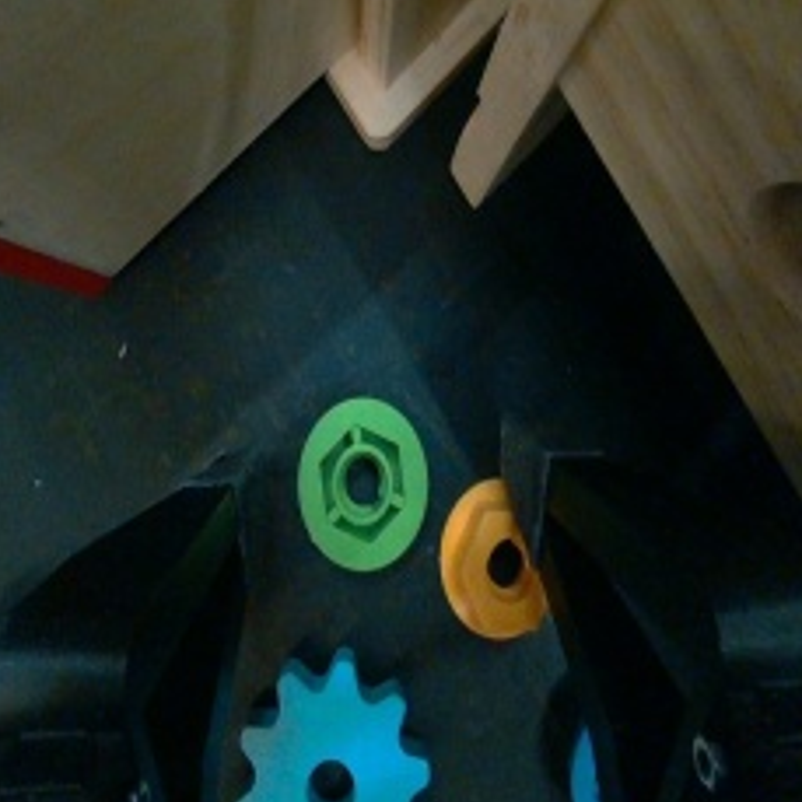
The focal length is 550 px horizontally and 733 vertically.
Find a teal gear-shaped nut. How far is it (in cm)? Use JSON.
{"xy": [313, 747], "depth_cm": 14.1}
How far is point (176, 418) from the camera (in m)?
0.154
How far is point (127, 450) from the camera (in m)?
0.154
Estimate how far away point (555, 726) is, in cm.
15.0
